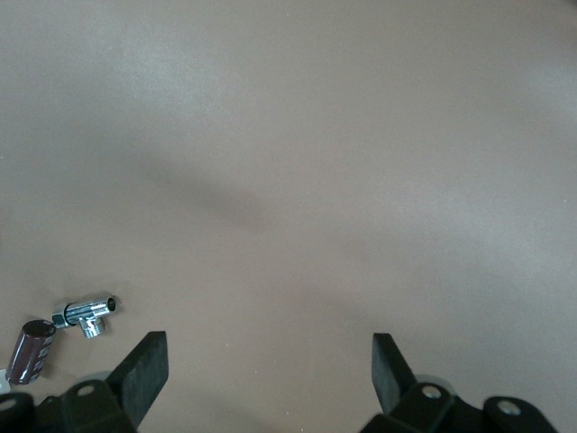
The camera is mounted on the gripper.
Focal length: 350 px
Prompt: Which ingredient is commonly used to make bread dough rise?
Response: Yeast

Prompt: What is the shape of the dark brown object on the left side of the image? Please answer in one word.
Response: Cylindrical

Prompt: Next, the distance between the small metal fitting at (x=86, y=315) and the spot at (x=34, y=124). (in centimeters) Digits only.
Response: 19.6

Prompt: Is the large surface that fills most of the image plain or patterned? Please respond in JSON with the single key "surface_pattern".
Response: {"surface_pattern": "plain"}

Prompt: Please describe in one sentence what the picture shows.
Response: A shiny metal fitting and a dark brown cylindrical object lie on a plain greyish-beige surface, with the black fingers of a gripper visible along the bottom edge.

